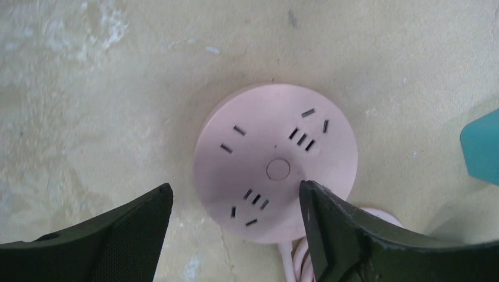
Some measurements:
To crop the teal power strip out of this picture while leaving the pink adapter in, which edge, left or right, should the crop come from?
Right

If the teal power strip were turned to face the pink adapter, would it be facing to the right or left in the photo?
Left

